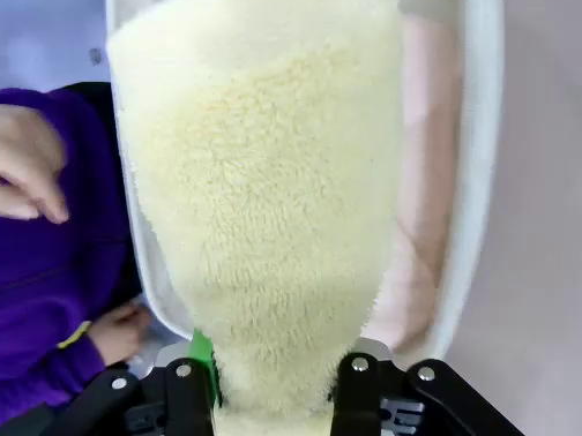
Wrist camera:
The depth of the point at (142, 249) is 0.307m.
Of the yellow towel located at (268, 185) and the pale peach towel located at (424, 185), the lower depth value goes to the yellow towel.
In this image, the point at (79, 213) is behind the point at (349, 327) by roughly 0.367m.
